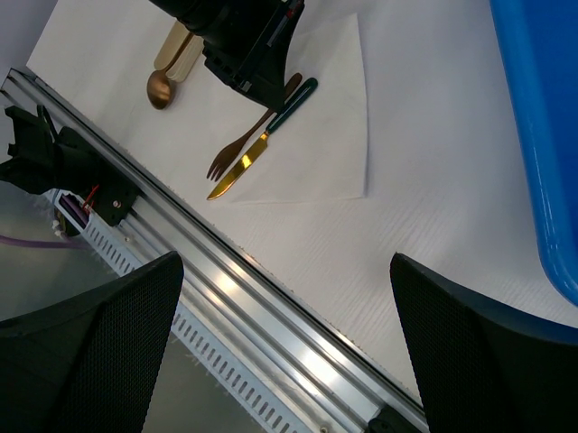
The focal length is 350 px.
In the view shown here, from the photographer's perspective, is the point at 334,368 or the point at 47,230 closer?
the point at 334,368

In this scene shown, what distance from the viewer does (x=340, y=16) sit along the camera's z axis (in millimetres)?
406

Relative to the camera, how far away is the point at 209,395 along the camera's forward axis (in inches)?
16.78

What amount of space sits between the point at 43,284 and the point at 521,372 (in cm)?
65.8

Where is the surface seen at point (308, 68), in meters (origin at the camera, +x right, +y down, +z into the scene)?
(0.021, -0.174, 0.414)

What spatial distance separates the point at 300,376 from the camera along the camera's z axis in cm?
38.6

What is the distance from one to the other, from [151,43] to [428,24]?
38.6 cm

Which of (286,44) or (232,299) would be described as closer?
(286,44)

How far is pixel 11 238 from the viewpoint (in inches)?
23.44

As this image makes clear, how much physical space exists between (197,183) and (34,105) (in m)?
0.386

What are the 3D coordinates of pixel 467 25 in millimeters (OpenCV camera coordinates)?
(179, -192, 353)

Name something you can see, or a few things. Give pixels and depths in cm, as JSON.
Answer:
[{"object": "spoon", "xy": [161, 88], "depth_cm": 48.1}, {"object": "bronze fork", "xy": [226, 158], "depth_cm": 44.8}, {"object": "green-handled knife", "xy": [237, 171], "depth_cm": 43.8}, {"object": "metal rail", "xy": [271, 316], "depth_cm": 40.6}, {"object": "blue bin", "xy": [542, 135], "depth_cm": 21.2}, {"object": "white paper napkin", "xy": [336, 108], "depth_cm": 39.6}]

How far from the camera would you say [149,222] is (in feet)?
1.600

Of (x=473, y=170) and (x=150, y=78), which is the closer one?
(x=473, y=170)

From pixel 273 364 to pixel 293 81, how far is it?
329 millimetres

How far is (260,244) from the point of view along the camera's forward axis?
41.9 centimetres

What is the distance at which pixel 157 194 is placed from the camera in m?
0.489

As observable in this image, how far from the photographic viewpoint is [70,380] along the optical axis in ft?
0.245
